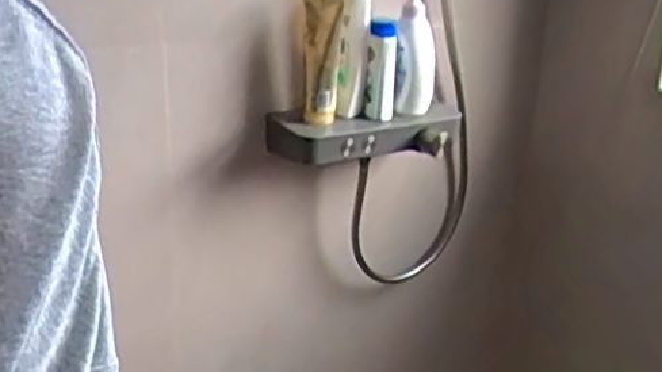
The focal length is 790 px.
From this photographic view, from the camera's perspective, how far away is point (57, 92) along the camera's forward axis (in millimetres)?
226

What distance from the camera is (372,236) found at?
54.06 inches

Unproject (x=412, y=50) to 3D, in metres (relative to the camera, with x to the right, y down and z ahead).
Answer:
(0.128, -0.214, 1.241)

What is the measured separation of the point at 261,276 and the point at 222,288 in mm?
94

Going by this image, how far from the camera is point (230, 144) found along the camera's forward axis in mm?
1251

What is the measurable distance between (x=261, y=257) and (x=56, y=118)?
1283mm

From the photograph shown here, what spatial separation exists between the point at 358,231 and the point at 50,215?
3.808 feet

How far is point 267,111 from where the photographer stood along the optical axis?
1.259 m

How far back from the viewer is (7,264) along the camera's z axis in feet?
0.692

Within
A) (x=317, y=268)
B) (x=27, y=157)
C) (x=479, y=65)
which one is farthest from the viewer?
(x=479, y=65)

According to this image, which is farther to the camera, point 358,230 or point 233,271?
point 233,271

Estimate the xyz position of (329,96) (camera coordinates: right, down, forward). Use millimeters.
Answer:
(-2, -138, 1213)

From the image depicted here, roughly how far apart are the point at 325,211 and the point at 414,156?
21.3 cm

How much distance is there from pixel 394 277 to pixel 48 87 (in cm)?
124.2

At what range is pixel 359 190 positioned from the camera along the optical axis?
1.341m

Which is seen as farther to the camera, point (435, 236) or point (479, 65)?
point (479, 65)

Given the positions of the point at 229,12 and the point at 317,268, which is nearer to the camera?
the point at 229,12

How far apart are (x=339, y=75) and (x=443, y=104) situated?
0.230 meters

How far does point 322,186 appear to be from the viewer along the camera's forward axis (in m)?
1.392

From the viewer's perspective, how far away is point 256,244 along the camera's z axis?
1.494 metres

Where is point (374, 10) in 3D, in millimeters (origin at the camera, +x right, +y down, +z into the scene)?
(68, -278, 1239)

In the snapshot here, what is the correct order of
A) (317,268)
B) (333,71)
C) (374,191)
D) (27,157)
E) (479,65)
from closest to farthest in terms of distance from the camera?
(27,157) < (333,71) < (374,191) < (317,268) < (479,65)

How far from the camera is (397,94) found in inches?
49.53
